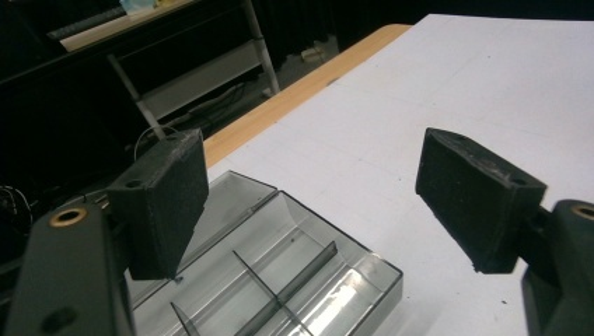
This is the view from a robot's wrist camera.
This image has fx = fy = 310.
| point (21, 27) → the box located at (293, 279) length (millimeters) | 1453 |
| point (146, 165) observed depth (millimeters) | 81 |
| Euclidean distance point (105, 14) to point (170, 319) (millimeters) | 1333 |
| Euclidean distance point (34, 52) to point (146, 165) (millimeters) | 1494 |
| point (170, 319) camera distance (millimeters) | 236 |
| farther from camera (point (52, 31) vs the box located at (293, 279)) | point (52, 31) |
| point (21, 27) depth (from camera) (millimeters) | 1100 |
